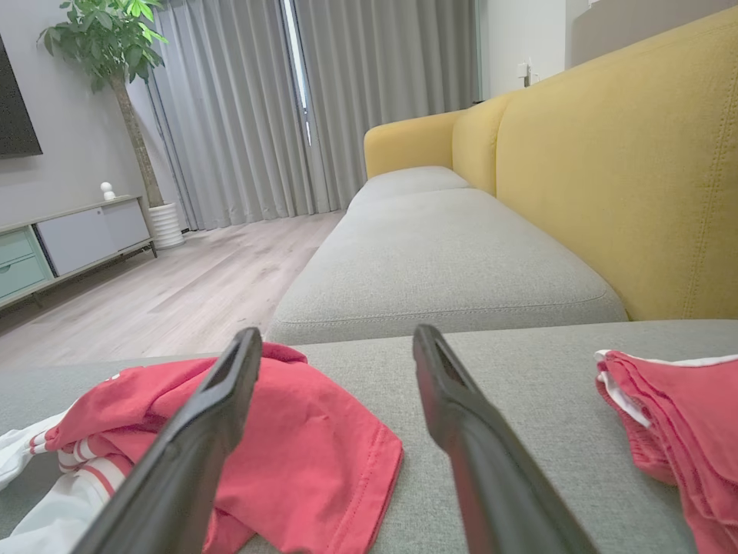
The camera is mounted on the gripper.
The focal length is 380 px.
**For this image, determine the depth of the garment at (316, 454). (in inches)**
Close to 8.6 in.

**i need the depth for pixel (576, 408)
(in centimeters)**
The depth is 28.0 cm.

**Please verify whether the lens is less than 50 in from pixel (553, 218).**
Yes.

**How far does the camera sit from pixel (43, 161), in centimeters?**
Roughly 230.1 cm.

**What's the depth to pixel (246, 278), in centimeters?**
About 198.5 cm from the camera.

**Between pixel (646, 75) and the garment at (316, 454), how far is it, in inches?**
26.6 in

